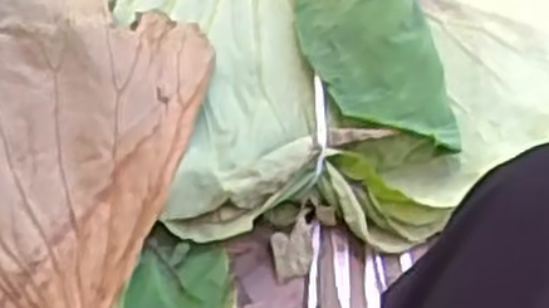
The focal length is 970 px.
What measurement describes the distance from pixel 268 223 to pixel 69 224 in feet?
0.54

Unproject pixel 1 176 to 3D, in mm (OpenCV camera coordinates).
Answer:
(-197, 16, 700)

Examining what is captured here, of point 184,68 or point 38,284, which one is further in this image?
point 184,68

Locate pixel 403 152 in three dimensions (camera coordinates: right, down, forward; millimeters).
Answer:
(104, -1, 789)

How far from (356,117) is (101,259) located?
0.23 metres

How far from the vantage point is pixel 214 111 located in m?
0.79

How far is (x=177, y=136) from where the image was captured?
2.416 feet

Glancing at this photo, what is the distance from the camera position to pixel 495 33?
85.6cm

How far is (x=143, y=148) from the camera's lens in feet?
2.38

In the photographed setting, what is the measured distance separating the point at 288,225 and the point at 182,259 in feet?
0.32

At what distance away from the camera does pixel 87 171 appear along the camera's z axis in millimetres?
716

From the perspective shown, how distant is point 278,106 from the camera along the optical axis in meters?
0.80

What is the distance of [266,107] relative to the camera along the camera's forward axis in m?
0.80

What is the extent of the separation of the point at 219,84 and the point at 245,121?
39 mm

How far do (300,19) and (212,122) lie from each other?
121 mm

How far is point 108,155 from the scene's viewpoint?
719 millimetres

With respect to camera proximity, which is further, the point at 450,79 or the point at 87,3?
the point at 450,79

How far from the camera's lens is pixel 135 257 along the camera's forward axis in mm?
716

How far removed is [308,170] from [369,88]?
0.295ft

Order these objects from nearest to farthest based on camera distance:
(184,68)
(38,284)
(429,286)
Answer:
(429,286) → (38,284) → (184,68)

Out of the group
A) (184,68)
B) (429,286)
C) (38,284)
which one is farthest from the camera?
(184,68)

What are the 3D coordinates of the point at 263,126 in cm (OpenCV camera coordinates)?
(-0.9, -2.2, 79.1)

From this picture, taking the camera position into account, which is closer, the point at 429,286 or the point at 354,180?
the point at 429,286
